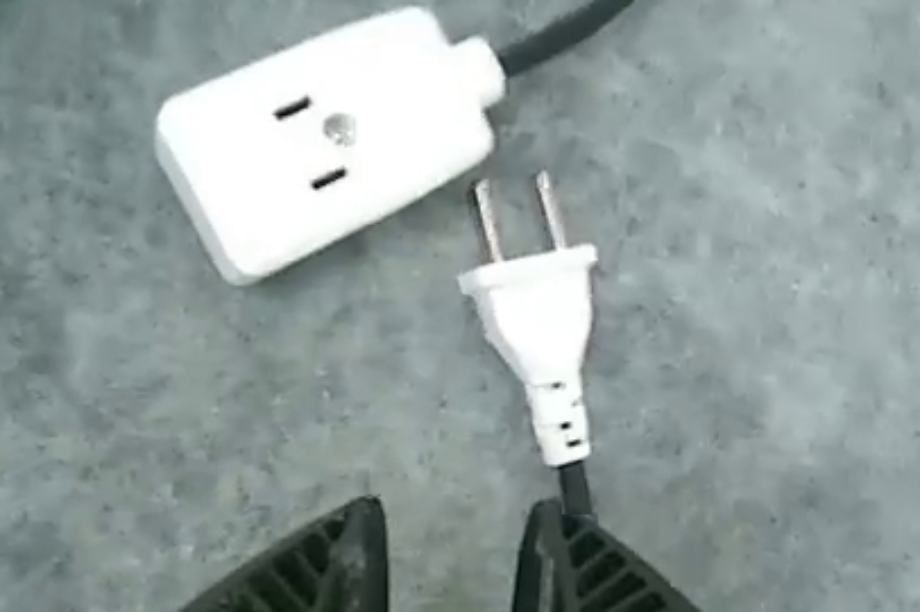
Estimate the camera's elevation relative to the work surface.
7.0 in
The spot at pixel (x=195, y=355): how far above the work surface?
0.0 in
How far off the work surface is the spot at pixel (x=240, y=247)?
0.8 in
